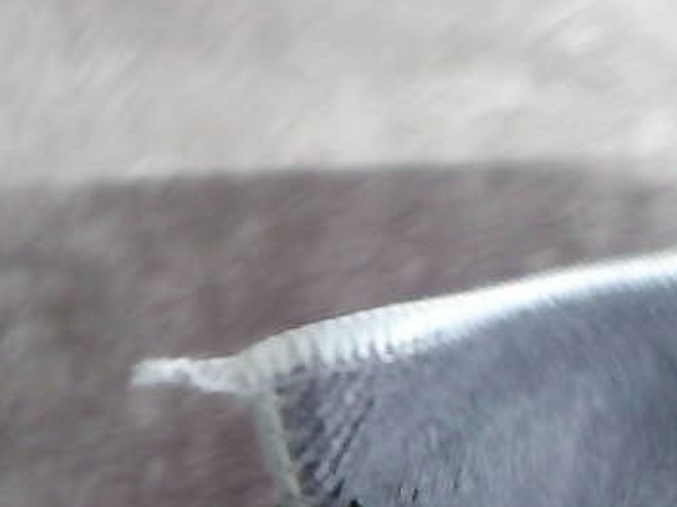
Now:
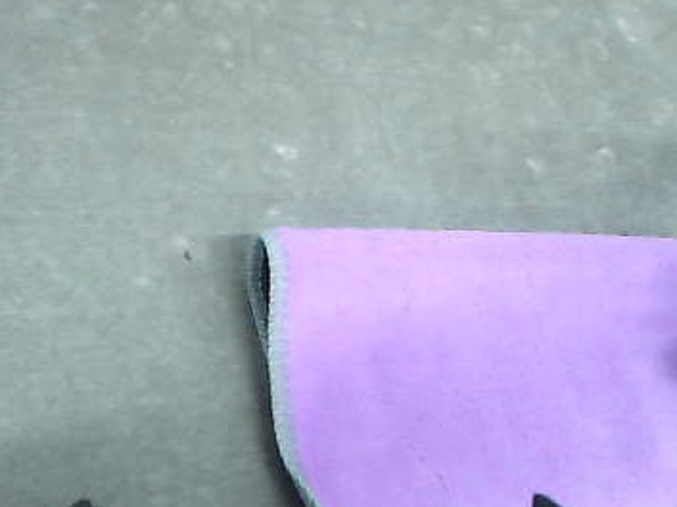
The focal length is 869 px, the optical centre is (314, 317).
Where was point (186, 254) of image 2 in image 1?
out of view
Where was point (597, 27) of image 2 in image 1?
out of view
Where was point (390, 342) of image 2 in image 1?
out of view
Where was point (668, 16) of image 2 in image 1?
out of view
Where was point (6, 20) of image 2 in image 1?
out of view
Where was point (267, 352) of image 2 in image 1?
out of view
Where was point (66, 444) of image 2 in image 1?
out of view
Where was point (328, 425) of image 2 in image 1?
out of view
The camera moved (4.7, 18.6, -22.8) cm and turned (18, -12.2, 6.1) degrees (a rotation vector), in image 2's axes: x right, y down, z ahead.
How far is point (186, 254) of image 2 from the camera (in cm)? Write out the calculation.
Match in image 1: out of view, so can't triangulate
Depth ≈ 32.5 cm
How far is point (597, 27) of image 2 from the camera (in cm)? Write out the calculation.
Match in image 1: out of view, so can't triangulate
Depth ≈ 48.8 cm
